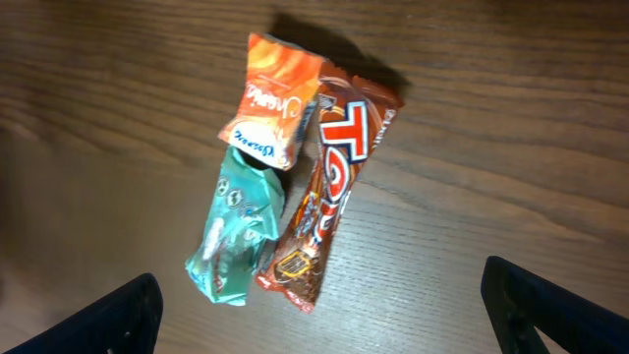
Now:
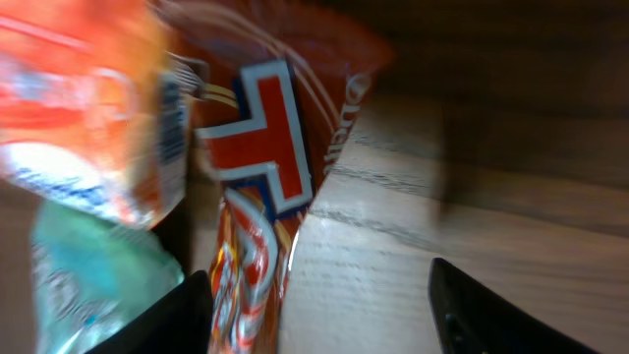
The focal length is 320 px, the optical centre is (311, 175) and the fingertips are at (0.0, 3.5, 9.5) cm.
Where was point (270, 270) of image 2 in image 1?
[343, 188]
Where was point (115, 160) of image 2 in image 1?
[285, 134]
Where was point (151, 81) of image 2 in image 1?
[305, 104]
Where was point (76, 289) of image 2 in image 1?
[242, 197]
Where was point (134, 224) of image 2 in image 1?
[281, 165]
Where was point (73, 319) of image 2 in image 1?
[239, 210]
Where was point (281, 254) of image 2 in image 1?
[350, 181]
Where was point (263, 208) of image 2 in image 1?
[347, 157]
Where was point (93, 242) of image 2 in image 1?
[254, 176]
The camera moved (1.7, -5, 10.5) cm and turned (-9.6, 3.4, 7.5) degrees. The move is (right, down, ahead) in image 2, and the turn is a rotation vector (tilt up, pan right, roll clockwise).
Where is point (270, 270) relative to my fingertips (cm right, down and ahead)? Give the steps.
In image 1: (343, 188)
Lens distortion: small
With the camera's turn undone = (343, 188) rotated by (9.6, -3.4, -7.5) degrees = (322, 131)
Shift in y = 131 - 270 = -139 px
Pixels from centre = 131 - 175 = -44 px
Depth = (focal length × move down - pixels from centre × move ahead) / shift = (320 × (-5) - (-44) × 10.5) / (-139) = (-1600 - (-462)) / (-139) = -1138 / (-139) = 8.2 cm
Right of the camera = (x - centre x) × depth / focal length = (270 - 311) × 8.2 / 320 = -1.1 cm
Down from the camera = (y - centre y) × depth / focal length = (270 - 175) × 8.2 / 320 = 2.4 cm
From the fingertips = (right, down, depth) - fingertips = (-1.1, 2.4, 8.2) - (0.0, 3.5, 9.5) = (-1.1, -1.1, -1.3) cm
Is that point where the fingertips would close? maybe
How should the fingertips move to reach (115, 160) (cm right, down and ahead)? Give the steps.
In image 1: (285, 134)
Lens distortion: small
With the camera's turn undone = (285, 134) rotated by (9.6, -3.4, -7.5) degrees = (256, 83)
Shift in x = 256 - 115 = 141 px
Pixels from centre = 256 - 311 = -55 px
Depth = (focal length × move right - pixels from centre × move ahead) / shift = (320 × 1.7 - (-55) × 10.5) / 141 = (544 - (-577.5)) / 141 = 1121.5 / 141 = 8.0 cm
Right of the camera = (x - centre x) × depth / focal length = (115 - 311) × 8.0 / 320 = -4.9 cm
Down from the camera = (y - centre y) × depth / focal length = (160 - 175) × 8.0 / 320 = -0.4 cm
From the fingertips = (right, down, depth) - fingertips = (-4.9, -0.4, 8.0) - (0.0, 3.5, 9.5) = (-4.9, -3.9, -1.5) cm
Is that point where the fingertips would close? no
